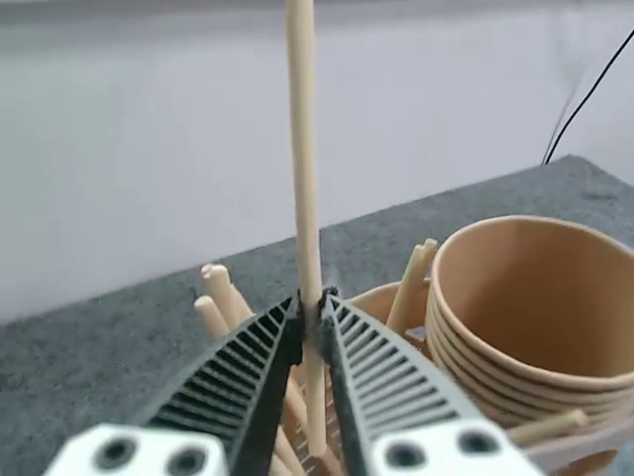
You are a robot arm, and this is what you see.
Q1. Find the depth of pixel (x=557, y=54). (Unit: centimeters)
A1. It's about 52.5 cm away.

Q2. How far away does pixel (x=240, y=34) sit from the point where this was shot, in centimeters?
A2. It's roughly 35.1 cm from the lens.

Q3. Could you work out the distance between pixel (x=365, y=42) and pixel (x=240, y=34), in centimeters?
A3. Estimated: 11.7 cm.

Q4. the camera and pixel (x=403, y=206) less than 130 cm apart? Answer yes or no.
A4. yes

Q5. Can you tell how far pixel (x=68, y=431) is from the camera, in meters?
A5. 0.306 m.

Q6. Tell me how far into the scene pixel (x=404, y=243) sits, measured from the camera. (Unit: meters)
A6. The camera is 0.496 m from pixel (x=404, y=243).

